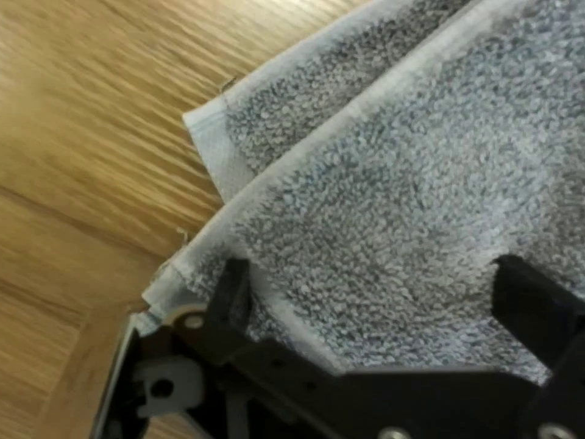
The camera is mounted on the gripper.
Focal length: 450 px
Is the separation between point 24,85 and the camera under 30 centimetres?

Yep

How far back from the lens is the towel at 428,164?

15.1 centimetres

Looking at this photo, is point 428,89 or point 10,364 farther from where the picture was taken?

Point 10,364

